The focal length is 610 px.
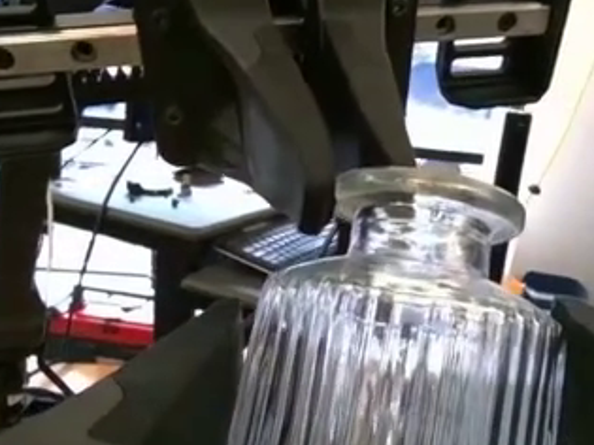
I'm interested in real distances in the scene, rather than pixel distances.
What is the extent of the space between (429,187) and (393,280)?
0.018 meters

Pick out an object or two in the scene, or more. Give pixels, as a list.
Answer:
- clear ribbed glass vase [391, 381]

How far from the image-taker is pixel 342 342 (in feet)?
0.321

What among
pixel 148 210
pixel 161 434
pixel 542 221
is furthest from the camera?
pixel 542 221

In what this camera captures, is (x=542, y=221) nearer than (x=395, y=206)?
No

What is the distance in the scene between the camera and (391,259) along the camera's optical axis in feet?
0.353

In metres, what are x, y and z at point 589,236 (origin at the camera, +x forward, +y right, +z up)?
(2.852, 1.412, -0.068)

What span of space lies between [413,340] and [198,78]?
0.084 metres

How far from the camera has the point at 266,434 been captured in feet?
0.327

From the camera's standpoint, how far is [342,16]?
14.3 cm

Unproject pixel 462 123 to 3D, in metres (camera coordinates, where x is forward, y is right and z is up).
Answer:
(2.981, 0.827, 0.491)

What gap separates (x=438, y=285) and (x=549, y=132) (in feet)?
9.588

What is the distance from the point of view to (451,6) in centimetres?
18.2

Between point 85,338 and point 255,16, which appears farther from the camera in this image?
point 85,338

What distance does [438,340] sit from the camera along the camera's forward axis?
9.4 centimetres

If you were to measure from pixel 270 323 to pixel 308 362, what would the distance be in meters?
0.011

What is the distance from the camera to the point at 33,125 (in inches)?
6.61

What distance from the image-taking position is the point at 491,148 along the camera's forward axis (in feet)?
9.846
